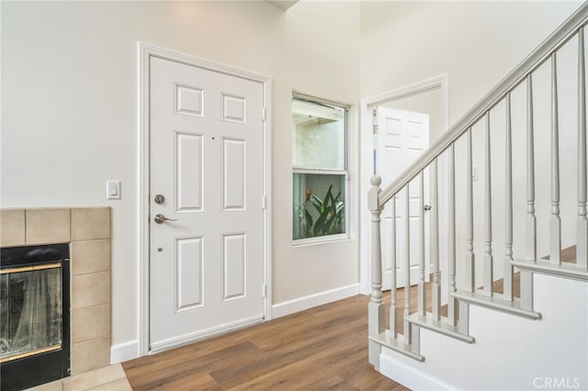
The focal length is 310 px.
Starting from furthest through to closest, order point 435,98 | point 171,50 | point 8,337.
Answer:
point 435,98
point 171,50
point 8,337

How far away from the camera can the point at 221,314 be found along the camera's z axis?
2.49m

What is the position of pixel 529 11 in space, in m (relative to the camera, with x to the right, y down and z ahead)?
(1.73, -1.35, 2.28)

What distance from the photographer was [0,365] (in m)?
1.74

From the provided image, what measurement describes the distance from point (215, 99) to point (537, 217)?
8.36 feet

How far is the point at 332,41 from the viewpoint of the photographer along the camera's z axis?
127 inches

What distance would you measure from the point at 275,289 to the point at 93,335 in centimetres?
138

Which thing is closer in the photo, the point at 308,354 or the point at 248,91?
the point at 308,354

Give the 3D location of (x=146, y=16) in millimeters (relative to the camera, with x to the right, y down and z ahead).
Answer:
(-1027, -1245, 2164)

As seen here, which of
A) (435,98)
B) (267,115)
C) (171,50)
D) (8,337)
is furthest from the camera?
(435,98)

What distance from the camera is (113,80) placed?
2051mm

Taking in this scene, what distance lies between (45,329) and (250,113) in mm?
2029

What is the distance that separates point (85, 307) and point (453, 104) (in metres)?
3.14

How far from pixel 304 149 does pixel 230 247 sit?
122 centimetres

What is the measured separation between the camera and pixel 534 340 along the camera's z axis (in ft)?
4.40

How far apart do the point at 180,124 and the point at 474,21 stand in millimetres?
2504

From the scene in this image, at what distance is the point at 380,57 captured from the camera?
129 inches

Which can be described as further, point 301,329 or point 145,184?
point 301,329

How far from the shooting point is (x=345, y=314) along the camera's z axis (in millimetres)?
2865

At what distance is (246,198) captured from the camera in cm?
264

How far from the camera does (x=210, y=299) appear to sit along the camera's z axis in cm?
244

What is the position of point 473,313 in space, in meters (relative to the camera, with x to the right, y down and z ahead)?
(0.88, 0.58, 1.52)

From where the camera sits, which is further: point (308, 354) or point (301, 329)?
point (301, 329)
